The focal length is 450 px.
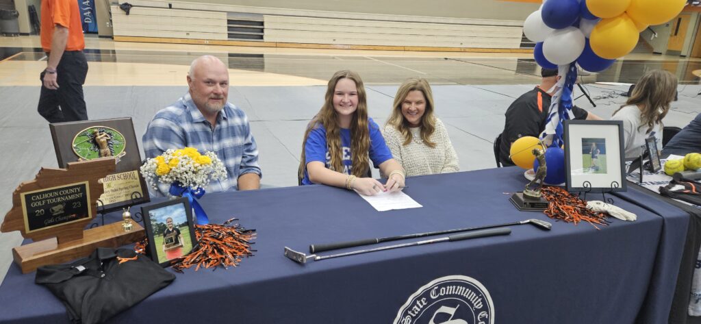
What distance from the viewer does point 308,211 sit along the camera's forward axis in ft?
6.22

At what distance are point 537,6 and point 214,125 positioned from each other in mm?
21352

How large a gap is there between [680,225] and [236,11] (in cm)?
1667

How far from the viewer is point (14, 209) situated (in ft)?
4.20

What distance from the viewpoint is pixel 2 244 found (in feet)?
8.93

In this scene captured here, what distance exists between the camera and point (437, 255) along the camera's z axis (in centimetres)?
160

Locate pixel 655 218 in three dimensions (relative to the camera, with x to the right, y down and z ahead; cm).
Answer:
(135, 25, 198)

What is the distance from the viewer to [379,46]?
18.6m

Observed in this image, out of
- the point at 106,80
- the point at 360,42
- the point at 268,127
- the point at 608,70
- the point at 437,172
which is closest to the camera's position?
the point at 437,172

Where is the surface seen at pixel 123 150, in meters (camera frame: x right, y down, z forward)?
(-0.85, -0.04, 1.68)

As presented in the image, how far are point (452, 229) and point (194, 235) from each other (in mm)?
963

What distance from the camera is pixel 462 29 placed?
64.1ft

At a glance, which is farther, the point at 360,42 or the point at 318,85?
the point at 360,42

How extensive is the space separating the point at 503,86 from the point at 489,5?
1137 cm

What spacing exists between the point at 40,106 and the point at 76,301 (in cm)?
355

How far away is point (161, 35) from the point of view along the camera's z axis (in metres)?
15.8

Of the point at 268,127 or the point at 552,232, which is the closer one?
the point at 552,232

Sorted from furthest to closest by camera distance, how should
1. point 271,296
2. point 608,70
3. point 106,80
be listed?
point 608,70 → point 106,80 → point 271,296

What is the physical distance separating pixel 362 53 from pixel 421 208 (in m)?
15.6

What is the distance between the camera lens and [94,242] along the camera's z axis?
4.71 feet

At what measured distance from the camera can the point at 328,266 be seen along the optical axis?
147 centimetres

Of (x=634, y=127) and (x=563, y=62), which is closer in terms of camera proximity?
(x=563, y=62)

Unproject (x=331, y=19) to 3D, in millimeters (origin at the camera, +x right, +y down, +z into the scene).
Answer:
(-745, -5633, 17641)
